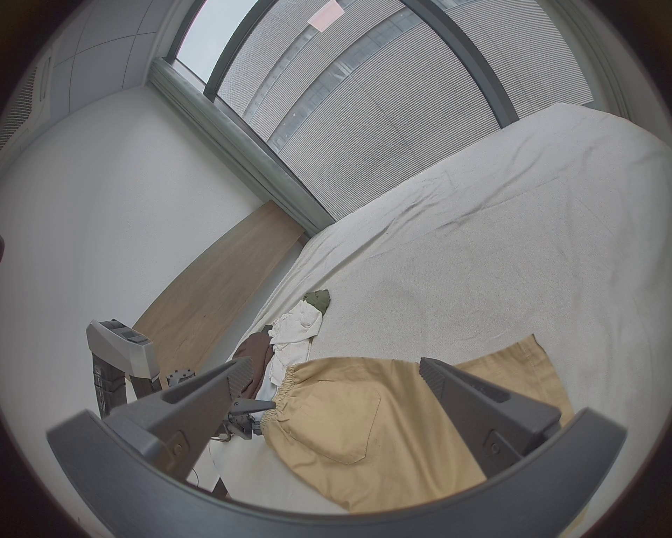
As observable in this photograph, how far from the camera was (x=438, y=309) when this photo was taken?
27.9 cm

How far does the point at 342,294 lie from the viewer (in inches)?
21.20

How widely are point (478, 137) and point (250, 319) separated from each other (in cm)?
171.5

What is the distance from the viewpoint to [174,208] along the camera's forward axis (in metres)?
0.877

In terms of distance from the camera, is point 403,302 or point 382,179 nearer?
point 403,302

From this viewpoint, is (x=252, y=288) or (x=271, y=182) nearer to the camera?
(x=252, y=288)

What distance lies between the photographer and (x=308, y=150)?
45.37 inches

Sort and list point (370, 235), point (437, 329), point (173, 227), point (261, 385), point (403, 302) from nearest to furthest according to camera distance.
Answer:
point (437, 329) < point (403, 302) < point (261, 385) < point (370, 235) < point (173, 227)

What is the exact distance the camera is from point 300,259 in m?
1.226

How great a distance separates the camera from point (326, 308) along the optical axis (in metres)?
0.542

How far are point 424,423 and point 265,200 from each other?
1.579 m

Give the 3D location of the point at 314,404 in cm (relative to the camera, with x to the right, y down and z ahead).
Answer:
(-3.5, 22.9, 26.5)

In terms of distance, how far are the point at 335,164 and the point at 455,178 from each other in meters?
0.860

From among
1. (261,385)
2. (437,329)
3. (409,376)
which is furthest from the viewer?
(261,385)

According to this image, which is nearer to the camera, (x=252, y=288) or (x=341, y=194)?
(x=252, y=288)

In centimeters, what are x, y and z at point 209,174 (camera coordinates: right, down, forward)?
(-95.0, -72.2, 110.4)

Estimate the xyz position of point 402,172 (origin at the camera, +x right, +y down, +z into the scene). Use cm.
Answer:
(43.0, -62.1, 103.8)

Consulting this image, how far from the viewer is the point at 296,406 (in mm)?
280

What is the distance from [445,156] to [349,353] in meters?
1.173

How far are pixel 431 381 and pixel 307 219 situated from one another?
143.5 cm

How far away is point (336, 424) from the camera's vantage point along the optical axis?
0.215 metres

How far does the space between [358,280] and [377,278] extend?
7.6 centimetres

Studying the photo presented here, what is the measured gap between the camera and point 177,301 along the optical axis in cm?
75.2
